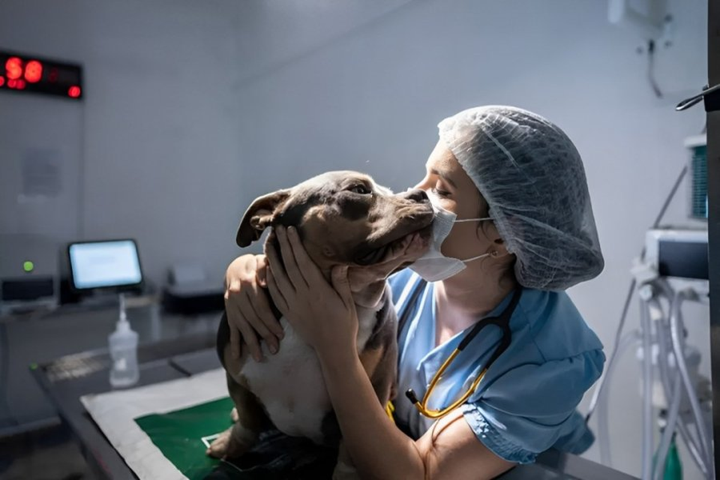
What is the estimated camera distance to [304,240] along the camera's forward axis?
0.74 meters

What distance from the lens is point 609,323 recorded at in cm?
127

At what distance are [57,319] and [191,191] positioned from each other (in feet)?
2.73

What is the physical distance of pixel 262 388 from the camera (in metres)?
0.77

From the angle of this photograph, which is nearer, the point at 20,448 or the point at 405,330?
the point at 405,330

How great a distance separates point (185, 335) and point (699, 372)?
1.52m

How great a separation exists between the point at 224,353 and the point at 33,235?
1808mm

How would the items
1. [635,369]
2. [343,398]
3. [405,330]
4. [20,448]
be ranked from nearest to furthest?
[343,398] → [405,330] → [635,369] → [20,448]

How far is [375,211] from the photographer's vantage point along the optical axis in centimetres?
71

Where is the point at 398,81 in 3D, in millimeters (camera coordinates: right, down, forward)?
(102, -424, 1276)

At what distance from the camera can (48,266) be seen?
7.12ft

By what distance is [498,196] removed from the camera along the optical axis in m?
0.84

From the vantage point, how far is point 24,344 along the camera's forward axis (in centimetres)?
214

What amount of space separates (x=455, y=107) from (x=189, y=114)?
58.1 inches

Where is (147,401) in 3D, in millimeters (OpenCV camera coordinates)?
(-477, 363, 1066)

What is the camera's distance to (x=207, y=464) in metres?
0.83

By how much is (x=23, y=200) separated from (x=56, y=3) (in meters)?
0.87

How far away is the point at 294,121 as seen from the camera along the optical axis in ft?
4.47

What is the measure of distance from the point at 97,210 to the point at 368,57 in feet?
5.36

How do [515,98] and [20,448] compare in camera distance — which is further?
[20,448]

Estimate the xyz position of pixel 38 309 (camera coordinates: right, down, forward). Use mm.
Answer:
(-1342, 289, 1985)

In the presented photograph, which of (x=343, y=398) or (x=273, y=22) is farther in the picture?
(x=273, y=22)

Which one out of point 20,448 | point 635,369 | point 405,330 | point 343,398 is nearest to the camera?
point 343,398
